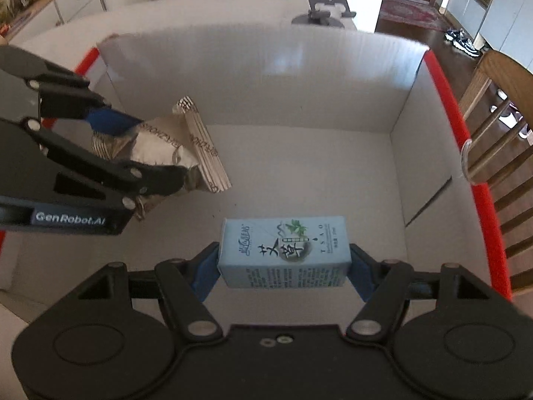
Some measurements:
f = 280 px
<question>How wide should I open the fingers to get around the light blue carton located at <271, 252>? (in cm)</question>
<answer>about 3.5 cm</answer>
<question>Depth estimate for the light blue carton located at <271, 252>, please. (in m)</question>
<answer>about 0.127 m</answer>
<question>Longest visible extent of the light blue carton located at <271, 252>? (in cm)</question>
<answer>about 6.1 cm</answer>
